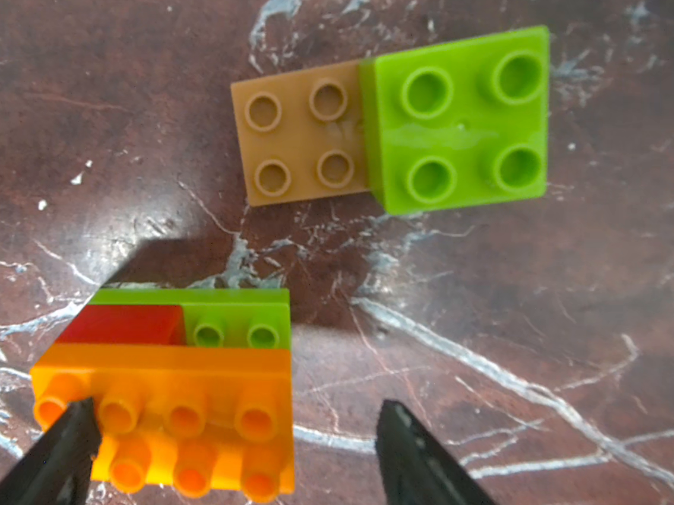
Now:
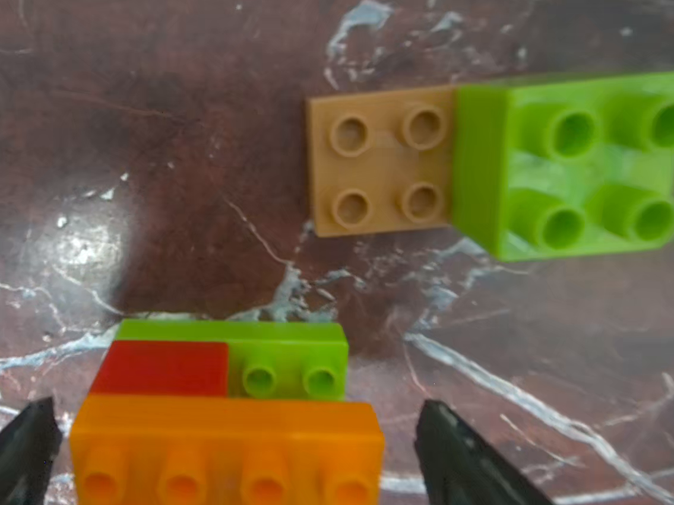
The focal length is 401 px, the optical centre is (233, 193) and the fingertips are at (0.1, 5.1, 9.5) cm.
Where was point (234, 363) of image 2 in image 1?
[188, 323]
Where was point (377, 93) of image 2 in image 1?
[286, 73]
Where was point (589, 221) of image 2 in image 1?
[457, 172]
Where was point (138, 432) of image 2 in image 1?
[87, 371]
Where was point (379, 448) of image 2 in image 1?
[285, 384]
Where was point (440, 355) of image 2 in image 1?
[387, 318]
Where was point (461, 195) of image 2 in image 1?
[367, 160]
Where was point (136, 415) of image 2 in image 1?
[85, 357]
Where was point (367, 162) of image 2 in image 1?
[283, 135]
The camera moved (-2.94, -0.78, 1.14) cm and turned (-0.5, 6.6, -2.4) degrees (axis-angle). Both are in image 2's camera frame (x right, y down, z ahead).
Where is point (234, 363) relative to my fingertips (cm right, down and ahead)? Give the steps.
Match in image 1: (188, 323)
Lens distortion: small
Without the rotation = (188, 323) rotated by (0.5, -6.6, 2.4) degrees = (135, 319)
Parallax in x = 135 - 234 = -99 px
Pixels from centre = 135 - 233 = -98 px
Depth = (focal length · move right - pixels from centre · move ahead) / parallax = (401 · (-2.94) - (-98) · 1.14) / (-99) = (-1178.94 - (-111.72)) / (-99) = -1067.22 / (-99) = 10.8 cm
Right of the camera ≈ 0.0 cm
Down from the camera ≈ 4.3 cm
From the fingertips = (right, down, depth) - fingertips = (0.0, 4.3, 10.8) - (0.1, 5.1, 9.5) = (-0.1, -0.8, 1.3) cm
Is that point where the fingertips would close? maybe
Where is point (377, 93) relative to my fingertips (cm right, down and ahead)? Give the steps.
Match in image 1: (286, 73)
Lens distortion: small
Without the rotation = (286, 73) rotated by (0.5, -6.6, 2.4) degrees = (245, 72)
Parallax in x = 245 - 377 = -132 px
Pixels from centre = 245 - 233 = 12 px
Depth = (focal length · move right - pixels from centre · move ahead) / parallax = (401 · (-2.94) - 12 · 1.14) / (-132) = (-1178.94 - 13.68) / (-132) = -1192.62 / (-132) = 9.0 cm
Right of the camera ≈ 3.2 cm
Down from the camera ≈ -2.1 cm
From the fingertips = (right, down, depth) - fingertips = (3.2, -2.1, 9.0) - (0.1, 5.1, 9.5) = (3.1, -7.2, -0.5) cm
Is that point where the fingertips would close? no
